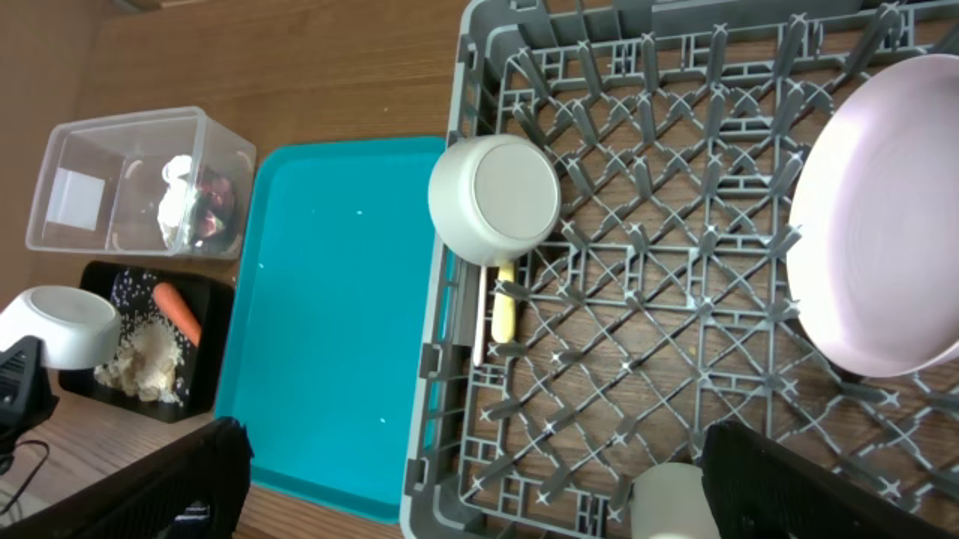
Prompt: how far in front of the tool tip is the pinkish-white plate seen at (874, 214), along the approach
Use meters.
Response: Roughly 0.223 m

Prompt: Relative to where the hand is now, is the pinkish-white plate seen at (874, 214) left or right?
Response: Right

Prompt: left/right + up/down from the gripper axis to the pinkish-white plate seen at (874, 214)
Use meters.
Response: 0.252 m to the right, 0.026 m down

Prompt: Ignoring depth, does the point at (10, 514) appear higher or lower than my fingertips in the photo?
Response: Lower

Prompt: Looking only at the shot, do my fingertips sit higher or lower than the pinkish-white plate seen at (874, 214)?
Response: Lower

